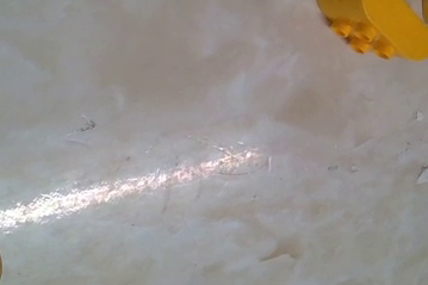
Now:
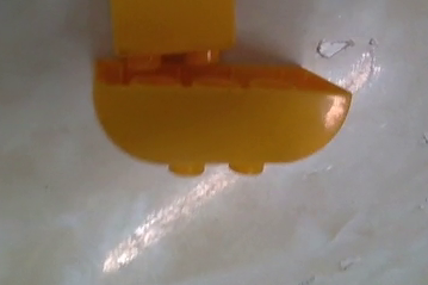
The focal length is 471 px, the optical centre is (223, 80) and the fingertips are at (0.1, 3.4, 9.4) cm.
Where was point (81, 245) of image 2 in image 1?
[256, 62]
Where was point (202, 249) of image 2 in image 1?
[302, 108]
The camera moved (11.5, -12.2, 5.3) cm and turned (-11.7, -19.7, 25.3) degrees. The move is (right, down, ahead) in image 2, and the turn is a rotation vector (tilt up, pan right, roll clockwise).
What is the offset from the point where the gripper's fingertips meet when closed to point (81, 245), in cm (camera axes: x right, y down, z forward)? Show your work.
Same point in image 1: (256, 62)
Lens distortion: small
With the camera's turn undone = (256, 62) rotated by (11.7, 19.7, -25.3) degrees = (393, -92)
Disparity in y = -92 - 245 = -337 px
Pixels from centre = -92 - 80 = -172 px
Depth = (focal length * move down - pixels from centre * move ahead) / disparity = (471 * (-12.2) - (-172) * 5.3) / (-337) = (-5746.2 - (-911.6)) / (-337) = -4834.6 / (-337) = 14.3 cm
Right of the camera = (x - centre x) * depth / focal length = (81 - 223) * 14.3 / 471 = -4.3 cm
Down from the camera = (y - centre y) * depth / focal length = (245 - 80) * 14.3 / 471 = 5.0 cm
Offset = (right, down, depth) - fingertips = (-4.3, 5.0, 14.3) - (0.1, 3.4, 9.4) = (-4.4, 1.6, 4.9) cm
If I closed now, would that point be between the fingertips? no
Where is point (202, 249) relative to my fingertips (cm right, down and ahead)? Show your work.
Same point in image 1: (302, 108)
Lens distortion: small
With the camera's turn undone = (302, 108) rotated by (11.7, 19.7, -25.3) degrees = (467, -71)
Disparity in y = -71 - 249 = -320 px
Pixels from centre = -71 - 80 = -151 px
Depth = (focal length * move down - pixels from centre * move ahead) / disparity = (471 * (-12.2) - (-151) * 5.3) / (-320) = (-5746.2 - (-800.3)) / (-320) = -4945.9 / (-320) = 15.5 cm
Right of the camera = (x - centre x) * depth / focal length = (202 - 223) * 15.5 / 471 = -0.7 cm
Down from the camera = (y - centre y) * depth / focal length = (249 - 80) * 15.5 / 471 = 5.6 cm
Offset = (right, down, depth) - fingertips = (-0.7, 5.6, 15.5) - (0.1, 3.4, 9.4) = (-0.8, 2.2, 6.1) cm
If I closed now, would that point be between the fingertips? no
